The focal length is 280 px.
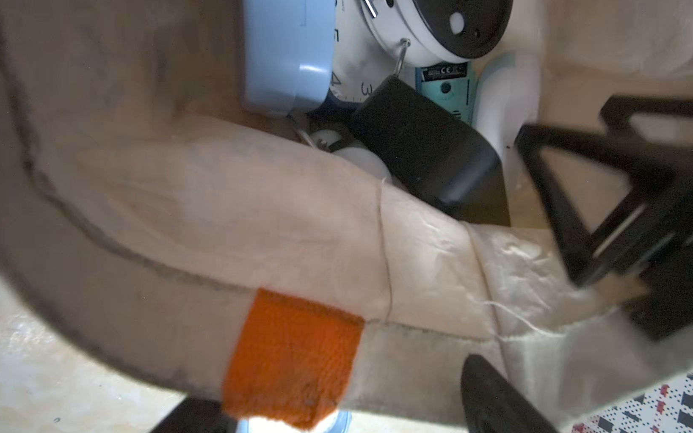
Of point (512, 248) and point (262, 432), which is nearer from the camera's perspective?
point (512, 248)

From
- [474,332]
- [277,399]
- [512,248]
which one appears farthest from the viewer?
[512,248]

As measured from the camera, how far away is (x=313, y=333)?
9.5cm

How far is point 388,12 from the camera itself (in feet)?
0.59

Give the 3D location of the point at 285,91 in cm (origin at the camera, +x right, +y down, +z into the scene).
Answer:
(-2.9, -5.6, 13.6)

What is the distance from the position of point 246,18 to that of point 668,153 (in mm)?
170

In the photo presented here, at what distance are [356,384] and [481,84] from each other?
0.753ft

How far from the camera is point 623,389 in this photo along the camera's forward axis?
9.4 centimetres

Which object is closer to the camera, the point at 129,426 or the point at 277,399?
the point at 277,399

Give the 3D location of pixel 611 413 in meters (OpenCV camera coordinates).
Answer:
(0.541, 0.376, 0.578)

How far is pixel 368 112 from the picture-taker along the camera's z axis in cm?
17.9

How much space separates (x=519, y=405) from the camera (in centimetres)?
7.2

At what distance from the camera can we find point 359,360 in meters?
0.10

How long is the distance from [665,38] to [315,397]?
0.26 m

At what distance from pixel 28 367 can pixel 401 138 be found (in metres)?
0.25

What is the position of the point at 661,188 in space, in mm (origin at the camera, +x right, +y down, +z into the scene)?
(112, -10, 99)

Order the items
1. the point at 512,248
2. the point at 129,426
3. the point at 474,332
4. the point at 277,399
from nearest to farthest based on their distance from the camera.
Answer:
the point at 277,399
the point at 474,332
the point at 512,248
the point at 129,426

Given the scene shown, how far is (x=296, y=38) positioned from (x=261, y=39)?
15mm

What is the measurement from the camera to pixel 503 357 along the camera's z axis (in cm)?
10.4

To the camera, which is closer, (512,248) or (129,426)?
(512,248)

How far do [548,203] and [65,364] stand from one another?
294 mm

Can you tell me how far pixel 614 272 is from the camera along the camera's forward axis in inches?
4.40

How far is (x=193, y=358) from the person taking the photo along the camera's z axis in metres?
0.08
